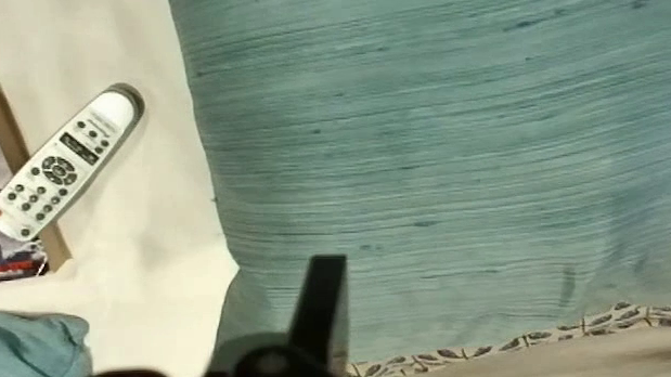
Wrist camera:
Am I right that the surface at x=154, y=91 is closer to the camera than the surface at x=412, y=246, or not? (yes/no)
no
What's the camera's distance to the surface at x=653, y=365? Tell me briefly.
Looks like 24 in.
Give the 3D distance separating the surface at x=154, y=91 and the surface at x=215, y=297. Tell me briefly.
8 in or so.
